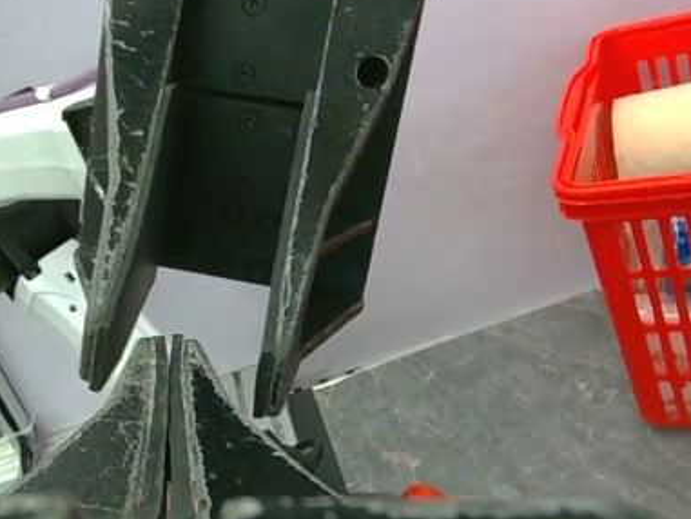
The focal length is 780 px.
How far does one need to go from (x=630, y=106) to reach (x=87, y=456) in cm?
69.6

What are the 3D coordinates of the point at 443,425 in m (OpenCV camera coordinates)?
(0.084, 0.151, 0.744)

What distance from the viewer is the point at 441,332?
92.4 centimetres

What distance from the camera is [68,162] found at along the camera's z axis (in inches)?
15.26

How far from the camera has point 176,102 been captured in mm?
202

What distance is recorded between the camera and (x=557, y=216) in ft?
2.934

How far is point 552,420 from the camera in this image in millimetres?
717

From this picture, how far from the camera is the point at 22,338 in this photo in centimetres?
80.0

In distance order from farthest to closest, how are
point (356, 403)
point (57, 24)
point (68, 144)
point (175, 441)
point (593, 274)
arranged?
point (593, 274)
point (356, 403)
point (57, 24)
point (68, 144)
point (175, 441)

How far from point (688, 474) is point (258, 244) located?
0.530 m

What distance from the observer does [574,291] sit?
93.8cm

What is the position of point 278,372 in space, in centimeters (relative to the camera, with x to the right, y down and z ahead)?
(-1.3, 2.1, 14.7)

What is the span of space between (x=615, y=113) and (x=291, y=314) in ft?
2.047

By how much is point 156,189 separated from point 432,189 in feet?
2.251

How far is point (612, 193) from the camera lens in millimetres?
540

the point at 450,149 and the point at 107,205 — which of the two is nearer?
the point at 107,205

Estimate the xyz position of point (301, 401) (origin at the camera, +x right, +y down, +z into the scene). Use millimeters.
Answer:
(-48, 148, 818)

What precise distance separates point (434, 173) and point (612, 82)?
0.584 feet

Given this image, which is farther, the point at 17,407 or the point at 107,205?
the point at 17,407

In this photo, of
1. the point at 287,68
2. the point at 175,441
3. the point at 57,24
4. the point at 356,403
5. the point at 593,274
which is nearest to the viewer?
the point at 175,441

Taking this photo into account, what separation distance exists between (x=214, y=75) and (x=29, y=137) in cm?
24.1

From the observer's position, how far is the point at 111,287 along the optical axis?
150 millimetres

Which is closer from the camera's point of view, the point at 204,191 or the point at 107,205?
the point at 107,205
